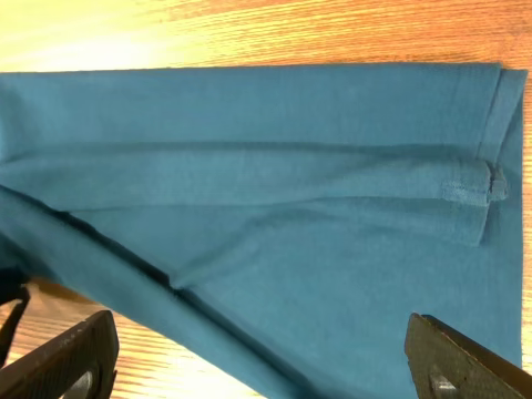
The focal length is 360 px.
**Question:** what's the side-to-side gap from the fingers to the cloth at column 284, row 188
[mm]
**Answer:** 11 millimeters to the right

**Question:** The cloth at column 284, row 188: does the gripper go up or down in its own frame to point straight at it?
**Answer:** down

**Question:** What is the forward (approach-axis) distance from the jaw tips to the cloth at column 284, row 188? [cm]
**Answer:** ~19.8 centimeters

